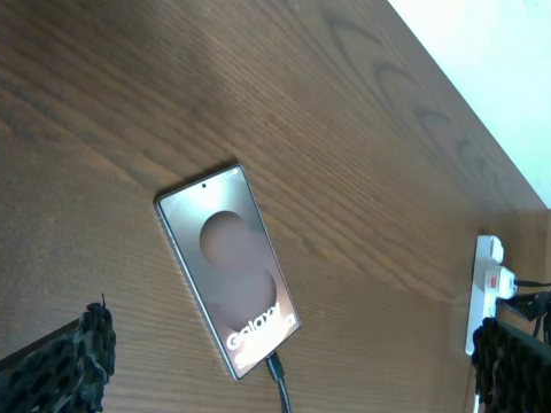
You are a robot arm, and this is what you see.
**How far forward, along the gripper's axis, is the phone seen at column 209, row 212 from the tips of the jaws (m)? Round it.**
0.18

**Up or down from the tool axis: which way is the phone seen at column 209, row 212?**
down

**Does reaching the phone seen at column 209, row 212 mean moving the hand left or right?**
left

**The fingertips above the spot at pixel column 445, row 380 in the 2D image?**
yes

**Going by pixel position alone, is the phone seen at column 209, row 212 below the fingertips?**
no

